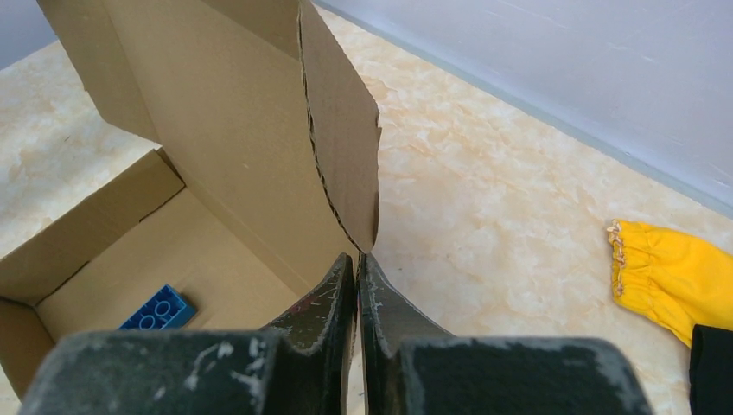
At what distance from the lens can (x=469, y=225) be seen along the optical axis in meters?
0.365

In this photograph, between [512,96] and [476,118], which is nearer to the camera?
[476,118]

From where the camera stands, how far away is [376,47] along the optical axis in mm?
507

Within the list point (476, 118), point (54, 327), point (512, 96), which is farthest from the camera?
point (512, 96)

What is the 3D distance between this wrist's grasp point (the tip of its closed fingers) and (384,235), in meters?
0.217

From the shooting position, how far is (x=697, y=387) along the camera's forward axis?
275 millimetres

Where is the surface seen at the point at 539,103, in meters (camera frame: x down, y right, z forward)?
(-0.129, 0.209, 0.449)

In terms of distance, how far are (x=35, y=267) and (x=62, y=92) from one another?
30.1 cm

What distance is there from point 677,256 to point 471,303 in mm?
177

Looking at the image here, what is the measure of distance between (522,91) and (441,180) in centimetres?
17.3

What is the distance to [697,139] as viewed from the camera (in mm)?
359

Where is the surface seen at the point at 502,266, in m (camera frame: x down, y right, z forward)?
(0.052, 0.125, 0.342)

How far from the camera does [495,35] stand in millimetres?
434

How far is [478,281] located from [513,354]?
321mm

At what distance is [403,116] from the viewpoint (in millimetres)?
441

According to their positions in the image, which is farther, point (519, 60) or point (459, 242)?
point (519, 60)

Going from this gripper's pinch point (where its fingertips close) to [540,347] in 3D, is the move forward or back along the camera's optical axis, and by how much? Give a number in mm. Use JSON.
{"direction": "back", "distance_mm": 116}

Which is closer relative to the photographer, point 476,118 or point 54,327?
point 54,327

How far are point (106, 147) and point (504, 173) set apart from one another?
0.464 m

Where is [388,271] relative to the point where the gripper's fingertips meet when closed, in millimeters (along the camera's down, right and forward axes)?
(37, 24, 197)

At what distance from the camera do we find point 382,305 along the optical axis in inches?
3.66

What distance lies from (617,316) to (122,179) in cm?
45.8

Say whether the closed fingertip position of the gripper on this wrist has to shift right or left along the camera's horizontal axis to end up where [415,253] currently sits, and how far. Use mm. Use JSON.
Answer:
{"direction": "right", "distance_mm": 50}

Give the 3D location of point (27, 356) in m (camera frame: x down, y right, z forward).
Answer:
(0.116, -0.268, 0.292)

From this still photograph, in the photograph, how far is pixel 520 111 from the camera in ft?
1.421

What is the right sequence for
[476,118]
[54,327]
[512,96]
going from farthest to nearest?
[512,96]
[476,118]
[54,327]

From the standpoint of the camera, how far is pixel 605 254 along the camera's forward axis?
34.1 cm
